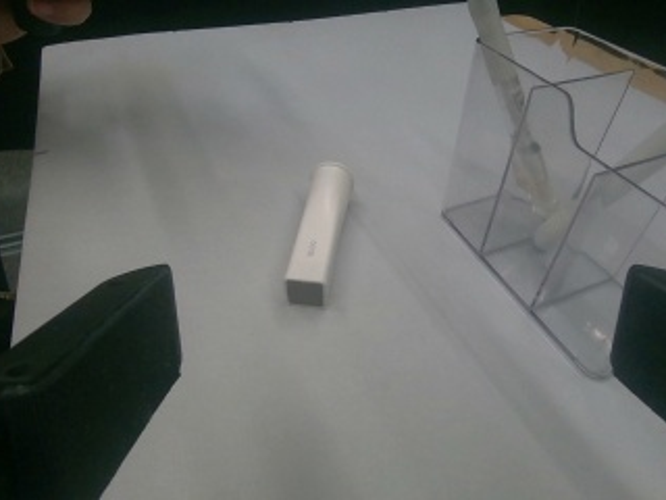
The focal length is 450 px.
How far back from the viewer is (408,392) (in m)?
0.186

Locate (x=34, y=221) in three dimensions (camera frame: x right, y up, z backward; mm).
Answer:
(-168, 16, -258)

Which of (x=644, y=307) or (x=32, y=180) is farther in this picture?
(x=32, y=180)

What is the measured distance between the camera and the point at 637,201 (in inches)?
5.80

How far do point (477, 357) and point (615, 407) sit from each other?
57mm

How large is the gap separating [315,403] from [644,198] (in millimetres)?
140

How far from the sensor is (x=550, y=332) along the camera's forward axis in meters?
0.208

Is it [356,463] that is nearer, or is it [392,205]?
[356,463]

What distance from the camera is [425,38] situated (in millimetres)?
492

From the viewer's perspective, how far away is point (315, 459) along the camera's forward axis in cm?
16.6

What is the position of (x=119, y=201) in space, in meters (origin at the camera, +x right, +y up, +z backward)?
(-0.127, 0.029, -0.273)

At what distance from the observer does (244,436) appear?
6.78 inches

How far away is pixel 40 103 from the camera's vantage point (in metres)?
0.360

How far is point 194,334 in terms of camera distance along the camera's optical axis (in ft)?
0.674

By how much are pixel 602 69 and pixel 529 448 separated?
17.3cm

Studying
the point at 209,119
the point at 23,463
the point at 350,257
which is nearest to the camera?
the point at 23,463

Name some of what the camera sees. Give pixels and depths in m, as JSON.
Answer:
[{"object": "tube", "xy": [317, 234], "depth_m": 0.225}, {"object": "box", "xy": [579, 209], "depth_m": 0.170}]

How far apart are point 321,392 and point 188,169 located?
183 millimetres
